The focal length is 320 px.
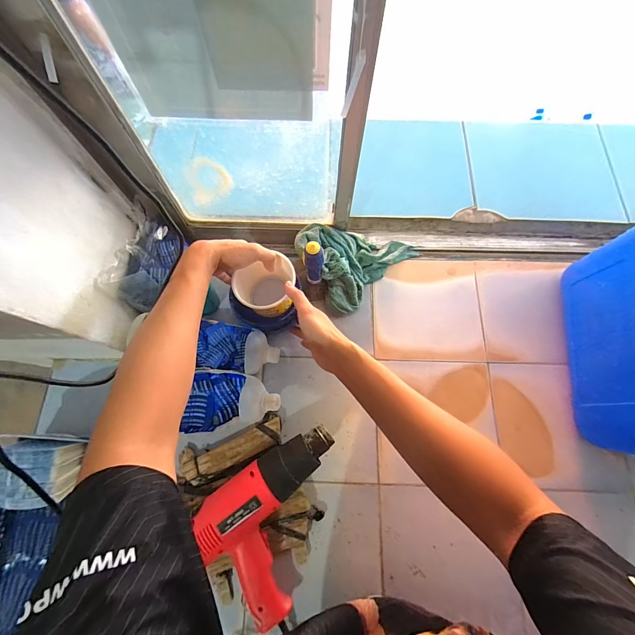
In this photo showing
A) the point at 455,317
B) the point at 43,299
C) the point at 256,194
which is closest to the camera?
the point at 43,299

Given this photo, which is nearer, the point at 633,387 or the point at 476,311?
the point at 633,387

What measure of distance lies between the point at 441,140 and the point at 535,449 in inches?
24.63

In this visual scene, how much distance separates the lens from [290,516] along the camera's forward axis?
0.488 meters

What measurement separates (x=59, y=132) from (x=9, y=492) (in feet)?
1.556

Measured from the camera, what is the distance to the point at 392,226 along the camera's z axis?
65.3 cm

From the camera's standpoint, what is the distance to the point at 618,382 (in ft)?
1.484

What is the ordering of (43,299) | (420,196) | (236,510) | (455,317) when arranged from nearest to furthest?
(43,299) < (236,510) < (455,317) < (420,196)

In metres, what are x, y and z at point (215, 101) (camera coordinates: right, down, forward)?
(-0.122, -0.257, 0.368)

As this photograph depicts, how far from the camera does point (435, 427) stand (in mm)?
357

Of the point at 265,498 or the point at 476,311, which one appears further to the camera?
the point at 476,311

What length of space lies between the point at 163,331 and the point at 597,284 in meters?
0.632

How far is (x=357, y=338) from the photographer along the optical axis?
58.4 centimetres

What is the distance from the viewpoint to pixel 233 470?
20.19 inches

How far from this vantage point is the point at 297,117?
38.5cm

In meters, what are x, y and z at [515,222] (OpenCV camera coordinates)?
(0.412, -0.199, 0.664)

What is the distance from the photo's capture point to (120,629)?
0.179 meters

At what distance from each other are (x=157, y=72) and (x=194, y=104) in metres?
0.047

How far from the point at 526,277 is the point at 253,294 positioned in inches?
20.28

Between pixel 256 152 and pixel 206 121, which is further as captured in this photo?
pixel 256 152

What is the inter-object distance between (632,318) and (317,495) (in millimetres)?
516

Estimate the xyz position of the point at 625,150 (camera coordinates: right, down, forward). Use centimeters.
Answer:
(66.7, -36.4, 69.2)

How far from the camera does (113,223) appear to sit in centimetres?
48.6
